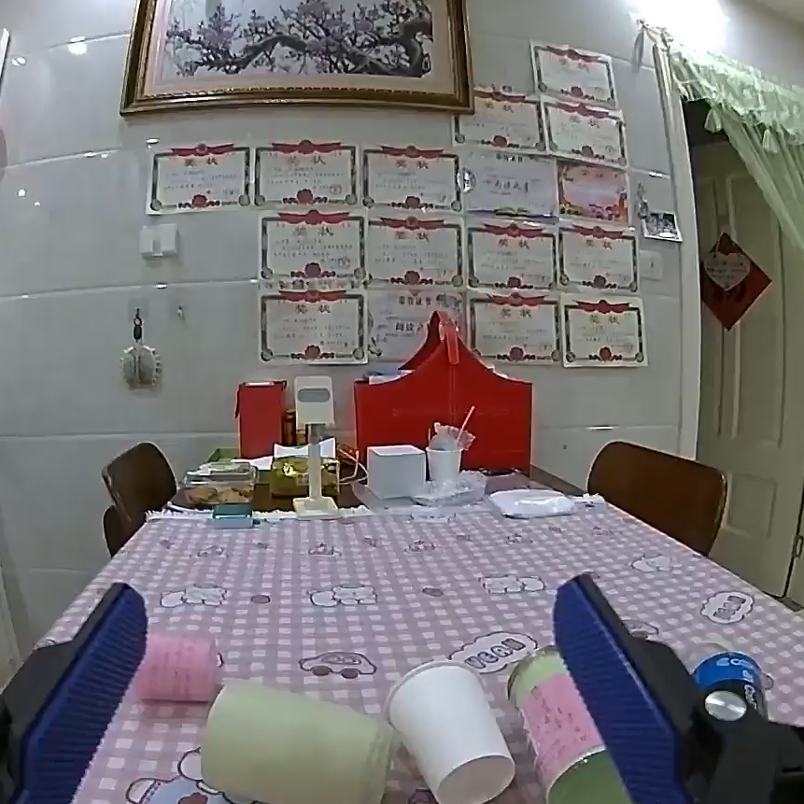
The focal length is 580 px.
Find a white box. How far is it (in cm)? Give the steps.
Pixel: (397, 472)
Endpoints: (367, 474), (426, 472)
Size in pixels = √((426 − 367)² + (474 − 472)²) = 59 px
True size ≈ 11.3 cm
Depth = focal length × true size ÷ size in pixels = 580 × 11.3 ÷ 59 = 111.1 cm
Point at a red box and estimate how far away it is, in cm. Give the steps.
Pixel: (442, 405)
Endpoints: (353, 388), (532, 396)
Size in pixels = √((532 − 353)² + (396 − 388)²) = 179 px
True size ≈ 41.8 cm
Depth = focal length × true size ÷ size in pixels = 580 × 41.8 ÷ 179 = 135.4 cm
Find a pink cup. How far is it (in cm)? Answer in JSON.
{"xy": [180, 667], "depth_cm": 40.8}
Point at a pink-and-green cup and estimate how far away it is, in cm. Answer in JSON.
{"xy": [568, 741], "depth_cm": 28.3}
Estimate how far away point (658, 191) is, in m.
1.452
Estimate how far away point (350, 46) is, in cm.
132.8
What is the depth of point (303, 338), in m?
1.444
